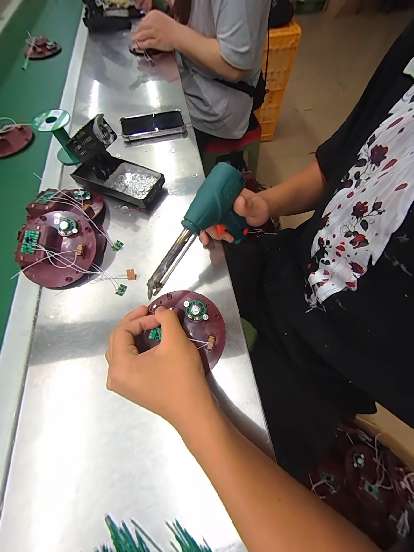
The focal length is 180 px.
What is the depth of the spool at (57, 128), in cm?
37.6
